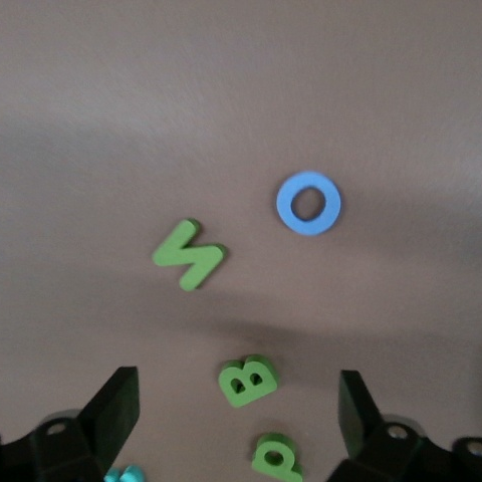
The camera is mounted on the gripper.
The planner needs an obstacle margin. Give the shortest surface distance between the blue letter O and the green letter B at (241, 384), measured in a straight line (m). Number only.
0.075
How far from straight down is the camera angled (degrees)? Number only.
14
